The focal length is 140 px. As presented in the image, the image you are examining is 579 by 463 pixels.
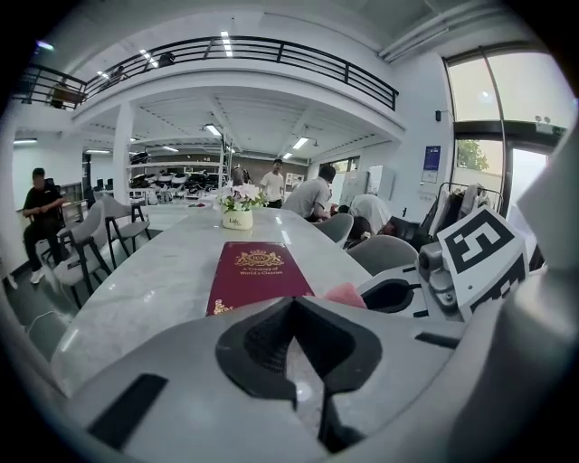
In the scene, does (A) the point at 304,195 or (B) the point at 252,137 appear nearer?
(A) the point at 304,195

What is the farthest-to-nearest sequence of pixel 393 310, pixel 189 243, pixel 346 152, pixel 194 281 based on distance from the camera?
1. pixel 346 152
2. pixel 189 243
3. pixel 194 281
4. pixel 393 310

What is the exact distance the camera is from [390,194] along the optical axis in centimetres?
250.1

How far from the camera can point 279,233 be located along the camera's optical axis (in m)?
0.567

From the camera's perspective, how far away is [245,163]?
4.890m

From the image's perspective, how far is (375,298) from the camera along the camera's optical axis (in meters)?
0.144

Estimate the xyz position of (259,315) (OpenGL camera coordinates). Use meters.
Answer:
(-0.019, -0.051, -0.073)

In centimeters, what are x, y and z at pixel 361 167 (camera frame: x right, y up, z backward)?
(199.0, 173.4, -337.6)

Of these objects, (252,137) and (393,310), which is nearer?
(393,310)

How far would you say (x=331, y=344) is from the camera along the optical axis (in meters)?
0.062

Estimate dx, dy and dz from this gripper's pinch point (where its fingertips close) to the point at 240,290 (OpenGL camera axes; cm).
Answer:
(-8.3, -3.9, -7.9)

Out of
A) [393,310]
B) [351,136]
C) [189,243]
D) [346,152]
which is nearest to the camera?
[393,310]

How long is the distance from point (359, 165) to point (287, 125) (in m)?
2.316

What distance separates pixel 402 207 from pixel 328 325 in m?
3.152

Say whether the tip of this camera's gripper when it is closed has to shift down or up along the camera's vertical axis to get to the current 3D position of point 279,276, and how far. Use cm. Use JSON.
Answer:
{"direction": "down", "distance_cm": 3.0}

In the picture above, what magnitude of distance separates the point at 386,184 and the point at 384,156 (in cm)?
81.1

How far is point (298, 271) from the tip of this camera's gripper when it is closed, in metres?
0.151

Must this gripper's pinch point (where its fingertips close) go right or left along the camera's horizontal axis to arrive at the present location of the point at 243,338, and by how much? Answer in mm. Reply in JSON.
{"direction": "left", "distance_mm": 28}

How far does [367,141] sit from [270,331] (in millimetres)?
4302

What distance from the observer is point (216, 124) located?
3.011 m

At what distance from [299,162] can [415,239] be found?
14.628 feet

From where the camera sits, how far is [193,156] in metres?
4.579

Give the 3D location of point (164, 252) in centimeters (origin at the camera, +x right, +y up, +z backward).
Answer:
(-34.9, -6.4, -29.7)

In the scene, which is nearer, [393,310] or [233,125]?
[393,310]

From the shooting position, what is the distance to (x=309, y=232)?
2.102ft

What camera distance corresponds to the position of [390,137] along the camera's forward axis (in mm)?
2166

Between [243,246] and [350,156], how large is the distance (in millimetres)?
4636
